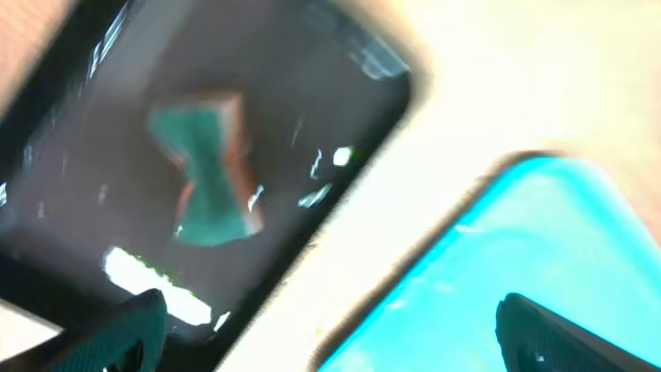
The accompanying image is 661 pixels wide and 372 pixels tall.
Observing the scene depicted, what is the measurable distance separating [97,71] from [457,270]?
30.5cm

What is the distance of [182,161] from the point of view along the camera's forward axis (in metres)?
0.234

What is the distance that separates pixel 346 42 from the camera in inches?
9.34

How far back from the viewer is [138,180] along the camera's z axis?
0.777ft

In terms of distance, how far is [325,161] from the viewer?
0.253 meters

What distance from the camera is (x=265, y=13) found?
0.740 feet

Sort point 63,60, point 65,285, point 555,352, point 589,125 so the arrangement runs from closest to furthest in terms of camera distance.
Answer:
point 555,352 < point 63,60 < point 65,285 < point 589,125

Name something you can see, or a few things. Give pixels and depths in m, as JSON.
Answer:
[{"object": "turquoise tray", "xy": [542, 271], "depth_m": 0.303}, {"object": "black tray", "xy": [121, 133], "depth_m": 0.229}, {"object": "sponge", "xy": [206, 177], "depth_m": 0.228}]

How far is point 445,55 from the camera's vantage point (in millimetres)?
254

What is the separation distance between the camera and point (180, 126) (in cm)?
22.6

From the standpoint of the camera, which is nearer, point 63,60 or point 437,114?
point 63,60

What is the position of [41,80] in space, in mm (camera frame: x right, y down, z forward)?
(-165, -60, 194)

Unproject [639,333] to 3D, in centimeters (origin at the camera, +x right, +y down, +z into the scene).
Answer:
(31.0, 14.8, 33.6)

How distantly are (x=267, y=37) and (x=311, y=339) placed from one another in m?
0.238

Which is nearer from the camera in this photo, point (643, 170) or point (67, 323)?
point (67, 323)

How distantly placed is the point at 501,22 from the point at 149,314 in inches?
11.36

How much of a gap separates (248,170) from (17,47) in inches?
6.33

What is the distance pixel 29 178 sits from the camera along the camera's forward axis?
0.226 meters
